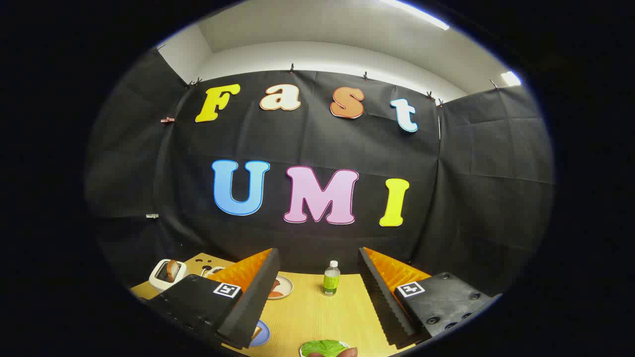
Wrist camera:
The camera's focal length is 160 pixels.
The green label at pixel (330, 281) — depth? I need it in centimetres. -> 51.1 cm
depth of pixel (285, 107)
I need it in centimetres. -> 76.3 cm
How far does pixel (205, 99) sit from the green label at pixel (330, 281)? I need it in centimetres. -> 134.9 cm
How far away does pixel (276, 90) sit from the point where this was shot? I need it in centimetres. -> 75.8 cm
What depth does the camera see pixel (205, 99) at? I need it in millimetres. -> 716 mm
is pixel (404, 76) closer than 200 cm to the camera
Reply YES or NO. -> YES
